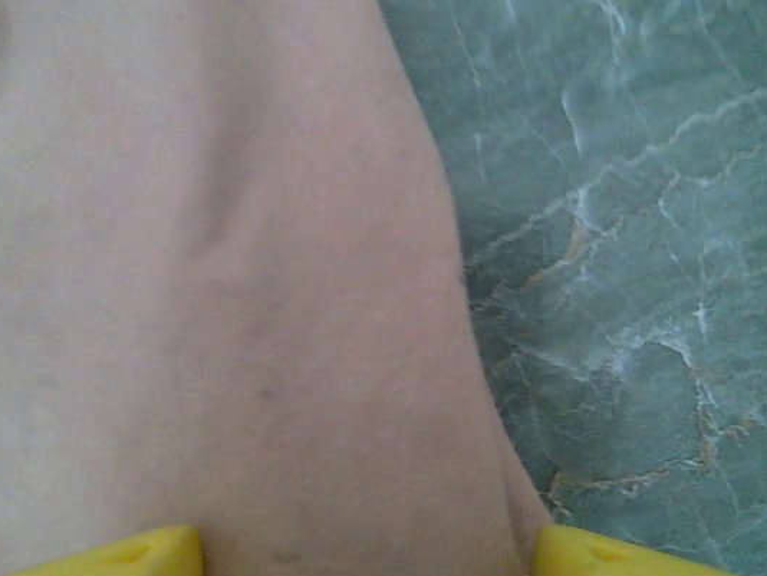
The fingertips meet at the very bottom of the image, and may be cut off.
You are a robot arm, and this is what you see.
vertical fingertip jog to the pink t-shirt located at (187,288) in wrist frame: 0.04 m up
the pink t-shirt located at (187,288) left or right of hand: Left
sensor-to-pink t-shirt located at (187,288) distance: 0.10 m
